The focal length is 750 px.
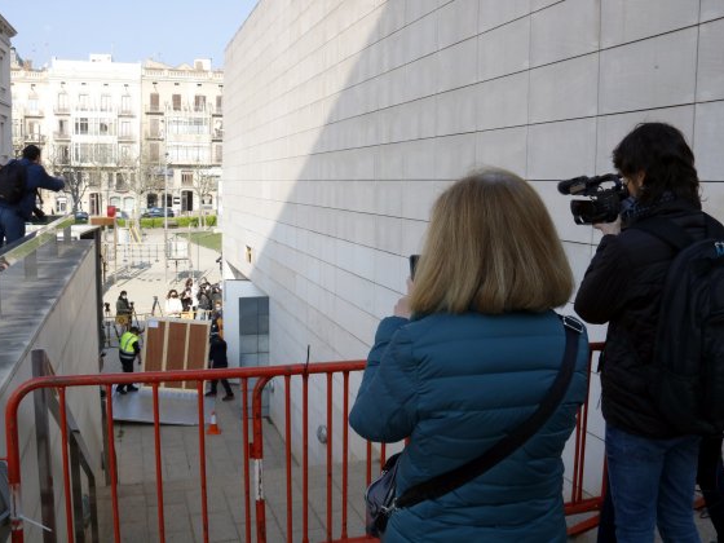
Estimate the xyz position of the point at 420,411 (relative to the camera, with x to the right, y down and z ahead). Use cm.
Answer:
(16, 38, 203)

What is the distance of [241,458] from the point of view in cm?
1464

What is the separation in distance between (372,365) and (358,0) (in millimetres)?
10953

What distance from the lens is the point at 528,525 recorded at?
7.06ft

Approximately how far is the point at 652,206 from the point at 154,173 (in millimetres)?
76012

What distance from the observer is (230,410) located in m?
18.4

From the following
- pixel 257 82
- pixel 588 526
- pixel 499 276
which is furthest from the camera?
pixel 257 82

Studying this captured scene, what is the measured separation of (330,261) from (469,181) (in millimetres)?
11587

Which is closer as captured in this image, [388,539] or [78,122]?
[388,539]

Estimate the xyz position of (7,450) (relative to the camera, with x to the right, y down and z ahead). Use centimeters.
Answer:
(-155, 78, 327)

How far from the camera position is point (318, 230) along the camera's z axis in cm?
1469

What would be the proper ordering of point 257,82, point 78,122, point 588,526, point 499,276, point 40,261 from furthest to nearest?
point 78,122, point 257,82, point 40,261, point 588,526, point 499,276

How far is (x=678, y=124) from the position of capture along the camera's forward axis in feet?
16.1

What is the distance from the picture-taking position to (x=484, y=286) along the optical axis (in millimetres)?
2053

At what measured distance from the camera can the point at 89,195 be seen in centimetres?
7891

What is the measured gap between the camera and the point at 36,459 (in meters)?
4.11

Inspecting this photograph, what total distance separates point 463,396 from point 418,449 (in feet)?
0.71

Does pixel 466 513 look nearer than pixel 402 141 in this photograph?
Yes

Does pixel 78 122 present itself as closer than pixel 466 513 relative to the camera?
No

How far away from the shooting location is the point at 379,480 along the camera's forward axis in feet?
8.10

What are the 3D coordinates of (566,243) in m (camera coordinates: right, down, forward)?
(1.68, -0.23, 6.21)

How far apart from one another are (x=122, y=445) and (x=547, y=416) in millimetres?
13997

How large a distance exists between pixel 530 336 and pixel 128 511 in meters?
4.82
